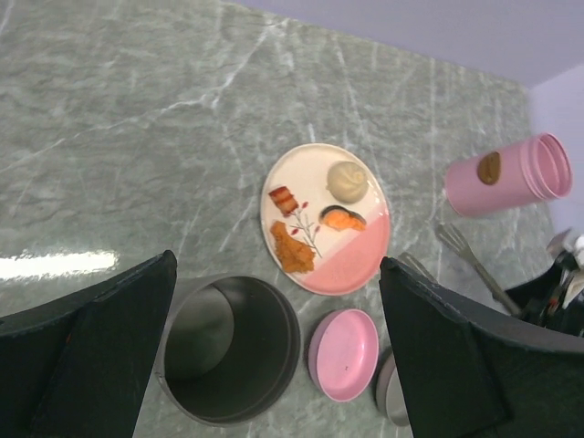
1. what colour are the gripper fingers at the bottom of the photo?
the gripper fingers are black.
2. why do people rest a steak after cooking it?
so it keeps more of its juices
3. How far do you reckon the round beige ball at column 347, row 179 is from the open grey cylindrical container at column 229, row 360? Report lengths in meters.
About 0.270 meters
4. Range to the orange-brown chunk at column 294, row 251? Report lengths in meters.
About 0.418 meters
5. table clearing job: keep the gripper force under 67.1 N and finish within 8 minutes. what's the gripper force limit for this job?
67.1 N
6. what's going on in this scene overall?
a gripper is looking down at a marbled tabletop with a plate of assorted food in the middle. around it are a big open container, a cup lying on its side, small dishes and a fork. part of something dark, maybe another robot hand, shows at the right edge.
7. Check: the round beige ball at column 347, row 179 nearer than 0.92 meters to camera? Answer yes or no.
Yes
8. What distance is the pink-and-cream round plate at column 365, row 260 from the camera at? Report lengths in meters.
About 0.510 meters
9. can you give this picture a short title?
plate of food and tableware on a table
